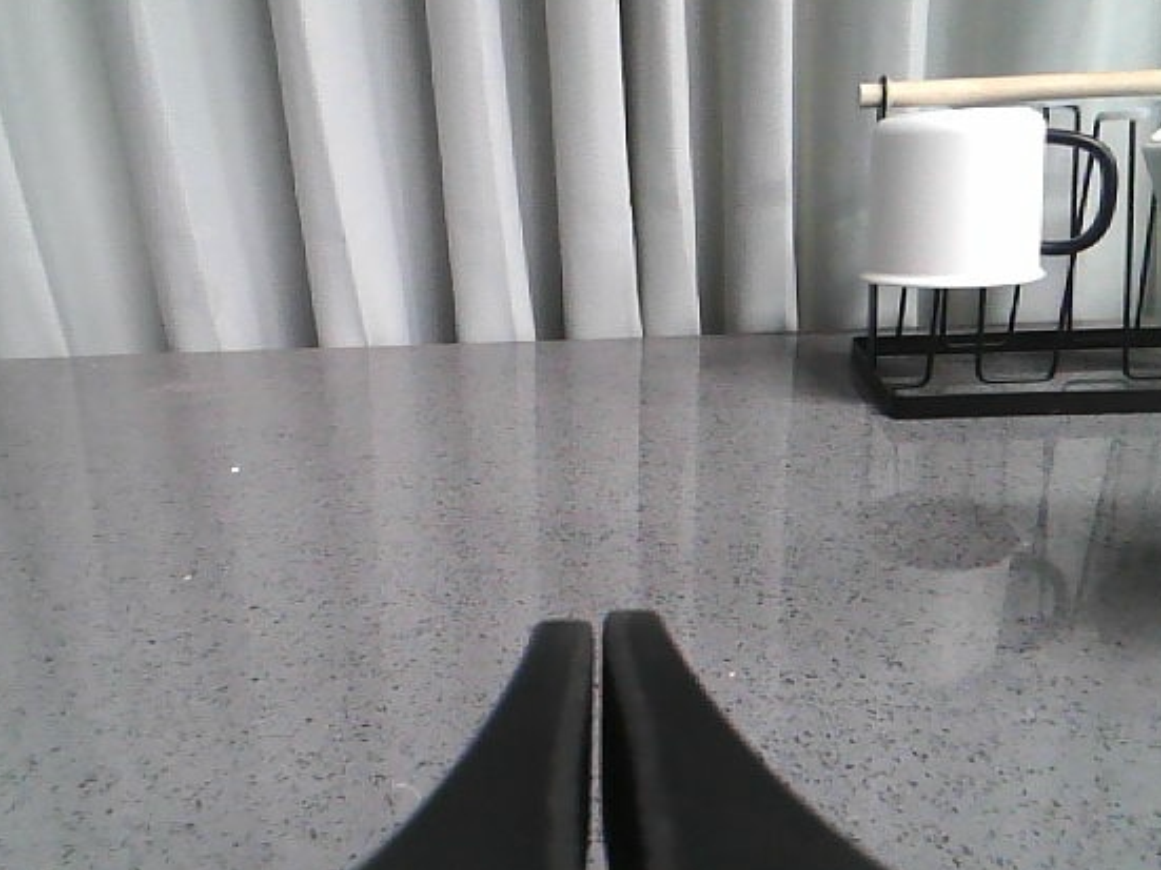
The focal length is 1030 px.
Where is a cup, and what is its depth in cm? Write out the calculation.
Position in the image: (959, 175)
Opposite edges: (871, 198), (1115, 198)
Size in the image = 1115 - 871 = 244 px
Physical size: about 12.3 cm
Distance from the camera = focal length * physical size / size in the image = 1030 * 12.3 / 244 = 51.9 cm
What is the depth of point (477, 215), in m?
0.76
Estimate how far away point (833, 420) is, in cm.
58.2
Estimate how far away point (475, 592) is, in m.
0.41
